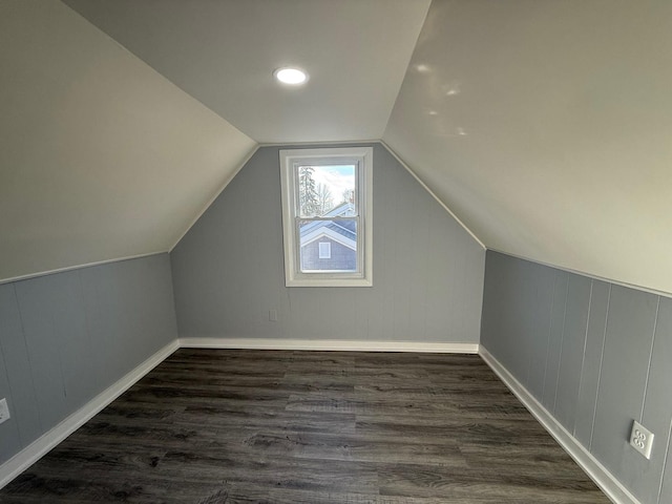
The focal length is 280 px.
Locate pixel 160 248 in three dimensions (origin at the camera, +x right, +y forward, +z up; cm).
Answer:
(-170, 275, 4)

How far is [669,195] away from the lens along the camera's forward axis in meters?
0.79

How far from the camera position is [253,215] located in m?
2.80

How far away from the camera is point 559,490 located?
1446 millimetres

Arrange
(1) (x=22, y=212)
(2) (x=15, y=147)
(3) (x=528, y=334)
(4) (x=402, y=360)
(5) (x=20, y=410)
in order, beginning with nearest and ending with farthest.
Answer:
(2) (x=15, y=147) → (1) (x=22, y=212) → (5) (x=20, y=410) → (3) (x=528, y=334) → (4) (x=402, y=360)

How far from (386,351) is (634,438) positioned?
1820 millimetres

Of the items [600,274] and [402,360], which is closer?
[600,274]

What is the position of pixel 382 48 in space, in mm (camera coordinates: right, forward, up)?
(188, 1142, 817)

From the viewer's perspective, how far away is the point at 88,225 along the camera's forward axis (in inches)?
67.1

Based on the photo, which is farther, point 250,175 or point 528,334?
point 250,175

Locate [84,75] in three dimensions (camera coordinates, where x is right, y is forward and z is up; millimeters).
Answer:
(-929, 1049, 653)

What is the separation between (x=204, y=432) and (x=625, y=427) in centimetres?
232

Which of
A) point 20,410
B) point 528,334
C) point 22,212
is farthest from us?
point 528,334

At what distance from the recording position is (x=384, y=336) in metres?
2.90

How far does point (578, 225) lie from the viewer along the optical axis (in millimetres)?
1238

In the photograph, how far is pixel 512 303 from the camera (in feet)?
7.48

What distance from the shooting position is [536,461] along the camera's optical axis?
1615 millimetres

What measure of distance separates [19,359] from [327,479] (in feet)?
6.02

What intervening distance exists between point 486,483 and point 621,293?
118cm

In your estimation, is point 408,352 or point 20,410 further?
point 408,352

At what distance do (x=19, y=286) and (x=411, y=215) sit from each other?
9.11 ft

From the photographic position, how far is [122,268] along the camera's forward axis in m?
2.32

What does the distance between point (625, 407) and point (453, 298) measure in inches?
58.6
